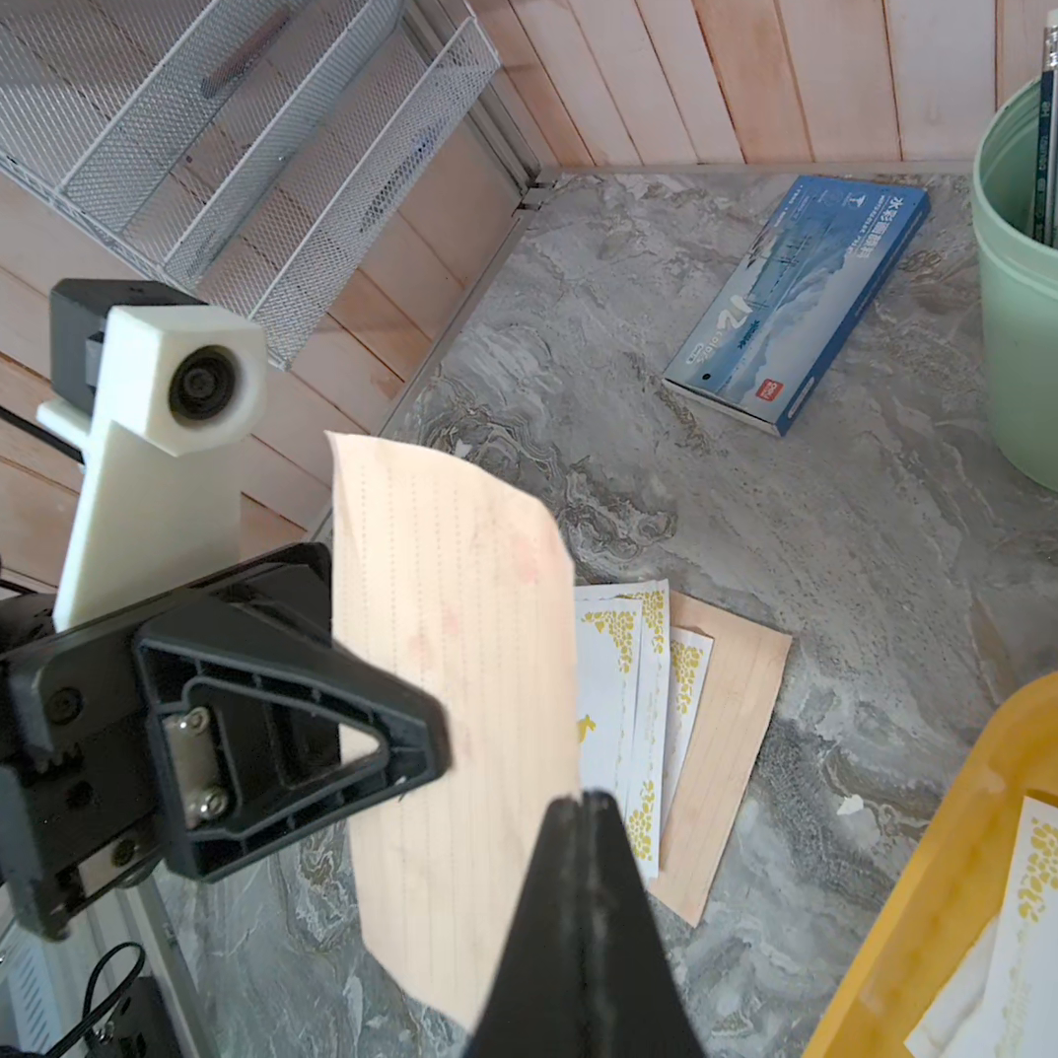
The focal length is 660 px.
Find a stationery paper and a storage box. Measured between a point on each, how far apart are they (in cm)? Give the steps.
Stationery paper: at (456, 579), depth ≈ 14.1 cm
Storage box: at (757, 353), depth ≈ 45.3 cm
Difference in the image plane ≈ 17.2 cm
Depth difference = 45.3 − 14.1 = 31.2 cm
Total distance = √(difference in the image plane² + depth difference²) = √(17.2² + 31.2²) = 35.6 cm
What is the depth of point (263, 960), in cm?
44.1
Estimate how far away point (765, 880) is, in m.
0.319
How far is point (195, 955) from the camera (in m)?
0.471
